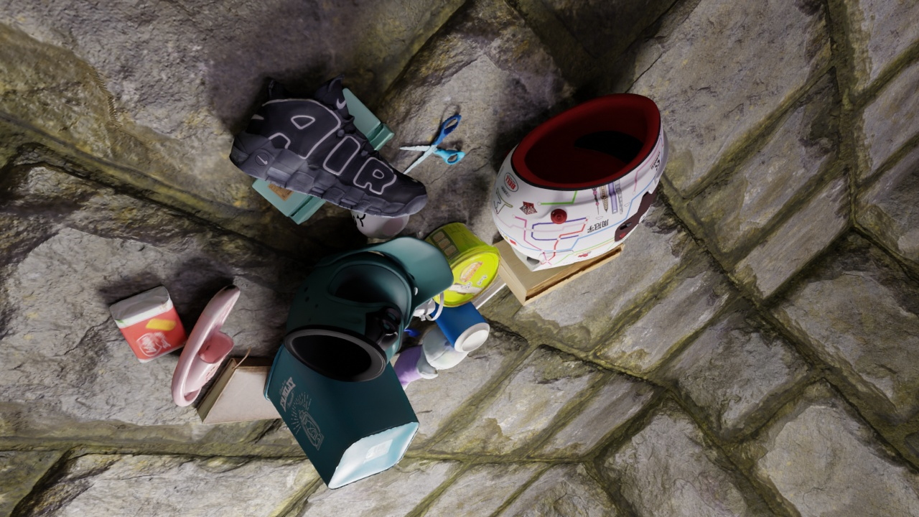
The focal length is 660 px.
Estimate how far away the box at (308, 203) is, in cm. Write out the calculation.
Edges: (369, 109), (275, 207)
Actual size across the view ≈ 19.0 cm
Size in the image = √((369 - 275)² + (207 - 109)²) = 136 px
Distance from the camera = focal length · actual size / size in the image = 660 · 19.0 / 136 = 92.2 cm
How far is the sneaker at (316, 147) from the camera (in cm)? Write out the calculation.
Edges: (234, 137), (428, 197)
Actual size across the view ≈ 25.6 cm
Size in the image = √((428 - 234)² + (197 - 137)²) = 203 px
Distance from the camera = focal length · actual size / size in the image = 660 · 25.6 / 203 = 83.2 cm
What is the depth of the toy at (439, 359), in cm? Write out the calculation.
Edges: (399, 382), (448, 342)
Actual size across the view ≈ 13.2 cm
Size in the image = √((448 - 399)² + (382 - 342)²) = 63 px
Distance from the camera = focal length · actual size / size in the image = 660 · 13.2 / 63 = 138.3 cm
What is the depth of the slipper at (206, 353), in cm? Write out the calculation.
Edges: (238, 287), (177, 405)
Actual size across the view ≈ 20.4 cm
Size in the image = √((238 - 177)² + (405 - 287)²) = 133 px
Distance from the camera = focal length · actual size / size in the image = 660 · 20.4 / 133 = 101.2 cm
